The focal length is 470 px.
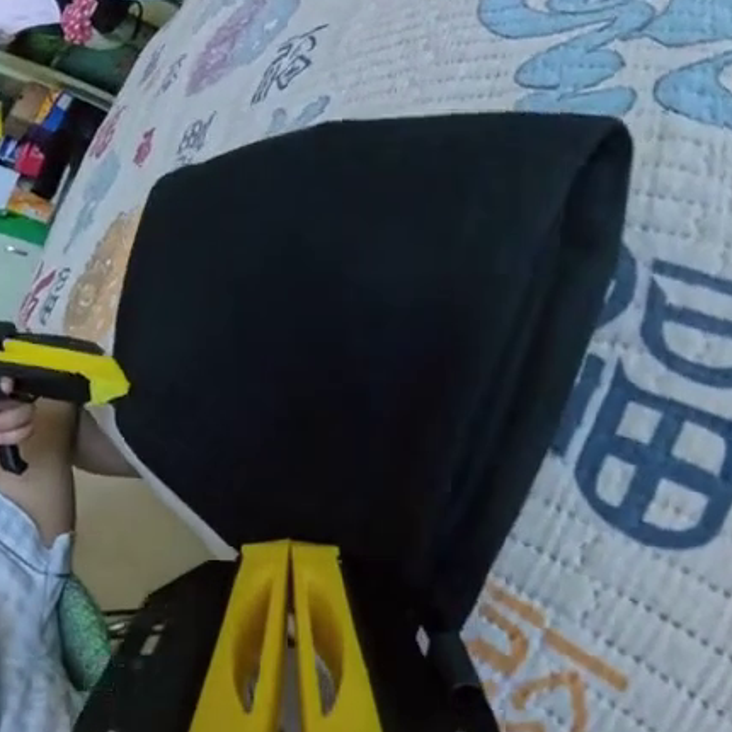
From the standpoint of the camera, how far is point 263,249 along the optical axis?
22.1 cm

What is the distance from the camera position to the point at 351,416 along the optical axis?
16.8 centimetres

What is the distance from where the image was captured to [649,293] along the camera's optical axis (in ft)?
0.436

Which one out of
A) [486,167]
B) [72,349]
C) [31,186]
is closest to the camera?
[486,167]

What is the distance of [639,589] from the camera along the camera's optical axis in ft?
0.342

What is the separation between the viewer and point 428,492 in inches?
5.65

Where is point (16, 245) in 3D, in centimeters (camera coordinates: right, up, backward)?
(-144.6, 65.6, -177.6)

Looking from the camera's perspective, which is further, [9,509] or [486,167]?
[9,509]

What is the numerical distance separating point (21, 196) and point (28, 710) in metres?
2.479

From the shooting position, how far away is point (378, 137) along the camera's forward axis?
19.6 cm

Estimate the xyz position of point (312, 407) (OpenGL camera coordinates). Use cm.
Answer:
(-2.0, -1.5, -17.9)

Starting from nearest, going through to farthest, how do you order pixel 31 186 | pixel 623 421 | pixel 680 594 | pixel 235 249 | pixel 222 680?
pixel 222 680 → pixel 680 594 → pixel 623 421 → pixel 235 249 → pixel 31 186

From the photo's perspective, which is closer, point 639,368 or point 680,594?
point 680,594

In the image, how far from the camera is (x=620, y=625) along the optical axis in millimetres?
103

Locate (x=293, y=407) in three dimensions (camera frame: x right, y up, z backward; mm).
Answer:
(-28, -16, -185)

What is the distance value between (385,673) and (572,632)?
0.068 meters

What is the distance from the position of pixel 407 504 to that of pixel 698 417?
0.293 ft

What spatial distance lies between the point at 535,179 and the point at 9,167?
262.7 cm

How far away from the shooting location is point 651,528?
110 mm

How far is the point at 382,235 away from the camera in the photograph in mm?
180

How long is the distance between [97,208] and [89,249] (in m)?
0.077

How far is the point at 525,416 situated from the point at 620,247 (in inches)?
2.42
